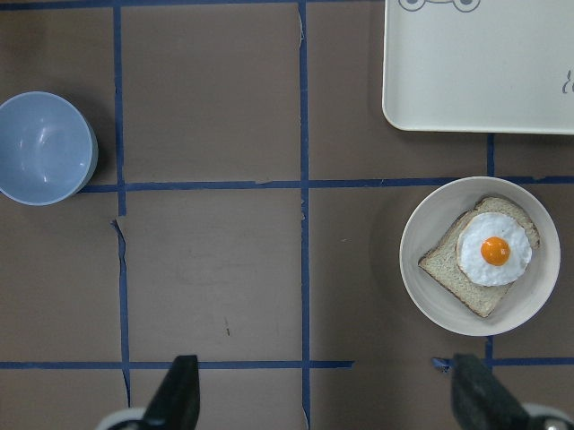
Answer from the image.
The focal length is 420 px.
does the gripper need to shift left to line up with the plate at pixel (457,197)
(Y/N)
N
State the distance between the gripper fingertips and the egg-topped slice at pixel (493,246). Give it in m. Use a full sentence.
Right now, the egg-topped slice at pixel (493,246) is 0.420m from the gripper tips.
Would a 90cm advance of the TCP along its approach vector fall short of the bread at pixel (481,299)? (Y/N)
N
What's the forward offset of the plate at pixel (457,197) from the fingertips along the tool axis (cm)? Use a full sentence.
The forward offset of the plate at pixel (457,197) from the gripper's fingertips along the gripper's pointing direction is 37.5cm.
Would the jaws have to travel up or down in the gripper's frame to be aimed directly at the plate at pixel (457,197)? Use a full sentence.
To aim directly at the plate at pixel (457,197), the end effector must shift, in its own frame, up.
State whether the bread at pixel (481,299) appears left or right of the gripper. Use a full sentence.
The side of the gripper that the bread at pixel (481,299) is on is the right.
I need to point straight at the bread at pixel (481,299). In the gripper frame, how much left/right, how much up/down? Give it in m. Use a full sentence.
The alignment correction needed for the bread at pixel (481,299) in the tool frame is 0.224m right and 0.087m down.
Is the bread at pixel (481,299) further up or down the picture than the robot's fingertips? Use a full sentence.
In the picture, the bread at pixel (481,299) appears further up.
